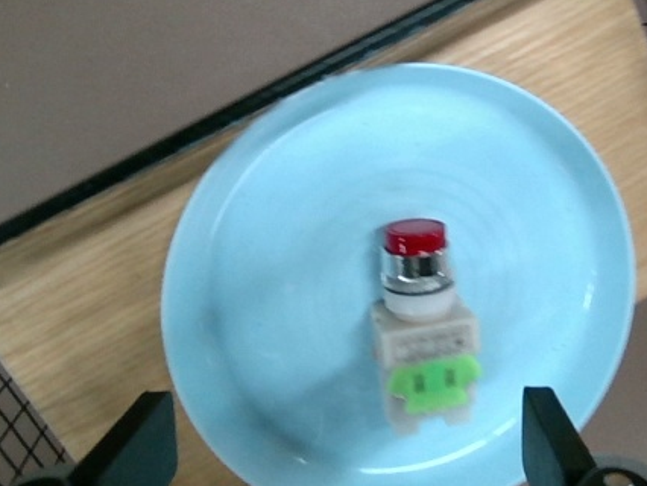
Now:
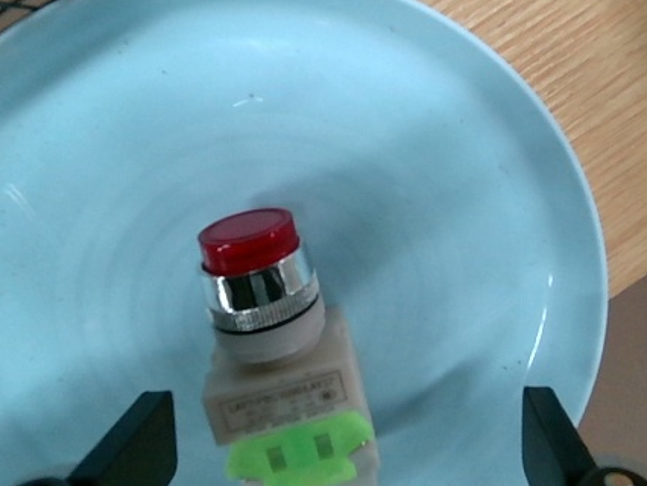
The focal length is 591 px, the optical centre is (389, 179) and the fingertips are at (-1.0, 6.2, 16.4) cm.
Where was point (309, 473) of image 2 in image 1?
[437, 396]
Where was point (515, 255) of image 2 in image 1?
[570, 270]
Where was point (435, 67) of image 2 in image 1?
[534, 137]
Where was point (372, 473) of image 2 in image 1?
[472, 406]
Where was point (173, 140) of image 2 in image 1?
[364, 168]
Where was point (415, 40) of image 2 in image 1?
[525, 119]
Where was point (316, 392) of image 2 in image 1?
[452, 338]
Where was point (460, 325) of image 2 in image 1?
[529, 315]
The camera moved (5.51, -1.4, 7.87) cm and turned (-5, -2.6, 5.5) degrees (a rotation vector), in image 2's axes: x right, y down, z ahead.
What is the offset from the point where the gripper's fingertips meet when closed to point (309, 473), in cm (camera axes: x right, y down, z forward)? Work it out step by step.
In image 1: (437, 396)
Lens distortion: small
Without the rotation = (437, 396) rotated by (5, 2.6, -5.5) degrees = (480, 334)
Disparity in x = 480 - 309 = 171 px
Pixels from centre = 480 - 389 = 91 px
Depth = (focal length × move right - pixels from centre × move ahead) / disparity = (591 × 5.51 - 91 × 7.87) / 171 = (3256.41 - 716.17) / 171 = 2540.24 / 171 = 14.9 cm
Right of the camera = (x - centre x) × depth / focal length = (309 - 389) × 14.9 / 591 = -2.0 cm
Down from the camera = (y - centre y) × depth / focal length = (473 - 179) × 14.9 / 591 = 7.4 cm
Offset = (right, down, depth) - fingertips = (-2.0, 7.4, 14.9) - (-1.0, 6.2, 16.4) = (-1.0, 1.2, -1.5) cm
Would closing now pinch that exact spot? maybe
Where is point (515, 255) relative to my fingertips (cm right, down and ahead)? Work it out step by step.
In image 1: (570, 270)
Lens distortion: small
Without the rotation = (570, 270) rotated by (5, 2.6, -5.5) degrees = (604, 200)
Disparity in x = 604 - 515 = 89 px
Pixels from centre = 604 - 389 = 215 px
Depth = (focal length × move right - pixels from centre × move ahead) / disparity = (591 × 5.51 - 215 × 7.87) / 89 = (3256.41 - 1692.05) / 89 = 1564.36 / 89 = 17.6 cm
Right of the camera = (x - centre x) × depth / focal length = (515 - 389) × 17.6 / 591 = 3.8 cm
Down from the camera = (y - centre y) × depth / focal length = (255 - 179) × 17.6 / 591 = 2.3 cm
Offset = (right, down, depth) - fingertips = (3.8, 2.3, 17.6) - (-1.0, 6.2, 16.4) = (4.8, -3.9, 1.2) cm
Would closing now pinch that exact spot? no
